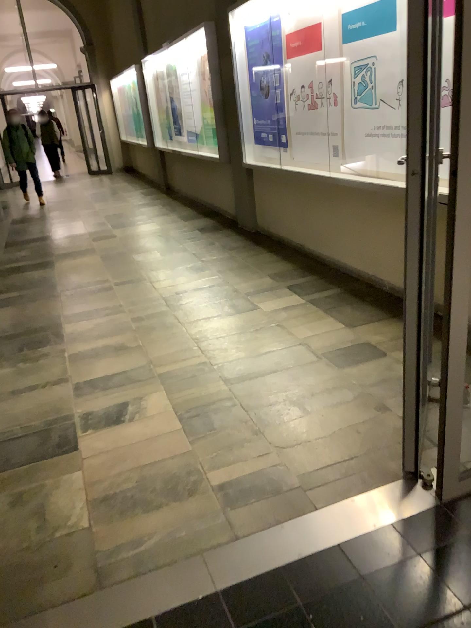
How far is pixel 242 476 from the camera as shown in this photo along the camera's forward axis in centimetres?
203

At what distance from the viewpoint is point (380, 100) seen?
10.7 ft

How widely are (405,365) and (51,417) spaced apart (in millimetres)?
1718

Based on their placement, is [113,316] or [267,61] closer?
[113,316]

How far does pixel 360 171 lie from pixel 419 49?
84.2 inches

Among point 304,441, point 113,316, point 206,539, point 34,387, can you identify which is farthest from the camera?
point 113,316

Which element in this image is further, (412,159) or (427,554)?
(412,159)

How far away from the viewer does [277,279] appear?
4.28 metres

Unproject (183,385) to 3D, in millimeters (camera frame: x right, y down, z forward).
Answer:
(-269, 416, 2779)

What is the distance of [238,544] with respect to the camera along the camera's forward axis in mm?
1709

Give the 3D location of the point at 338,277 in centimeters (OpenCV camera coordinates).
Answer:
(84, -24, 419)

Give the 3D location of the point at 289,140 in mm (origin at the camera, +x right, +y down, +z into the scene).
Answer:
(483, -1467, 4570)

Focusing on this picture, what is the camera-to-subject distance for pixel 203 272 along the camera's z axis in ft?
15.3

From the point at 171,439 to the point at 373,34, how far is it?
2679 mm

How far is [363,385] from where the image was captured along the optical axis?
256 centimetres

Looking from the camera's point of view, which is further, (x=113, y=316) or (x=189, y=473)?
(x=113, y=316)

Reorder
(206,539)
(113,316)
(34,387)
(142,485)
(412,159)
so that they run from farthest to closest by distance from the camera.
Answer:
(113,316)
(34,387)
(142,485)
(412,159)
(206,539)

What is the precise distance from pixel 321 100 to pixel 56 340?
263 centimetres

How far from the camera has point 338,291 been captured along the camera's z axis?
3.90 m

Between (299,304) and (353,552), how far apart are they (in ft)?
7.29

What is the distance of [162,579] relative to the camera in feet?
5.31

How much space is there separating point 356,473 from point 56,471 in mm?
1231

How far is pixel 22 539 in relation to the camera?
6.06ft
